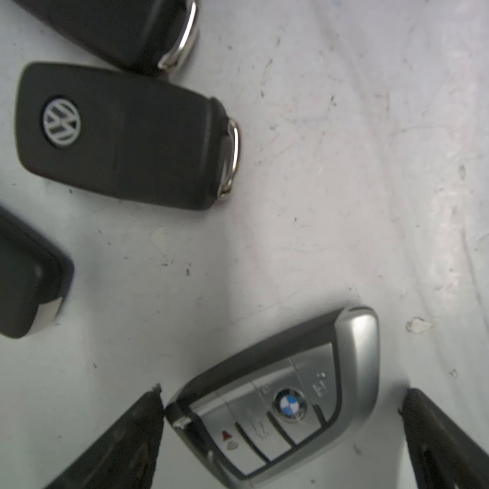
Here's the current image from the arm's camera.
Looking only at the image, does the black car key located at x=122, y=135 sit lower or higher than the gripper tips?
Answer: higher
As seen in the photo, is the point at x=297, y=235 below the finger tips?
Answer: no
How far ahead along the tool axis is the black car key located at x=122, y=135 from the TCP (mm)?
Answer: roughly 18 millimetres
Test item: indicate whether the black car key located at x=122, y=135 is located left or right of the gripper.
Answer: left
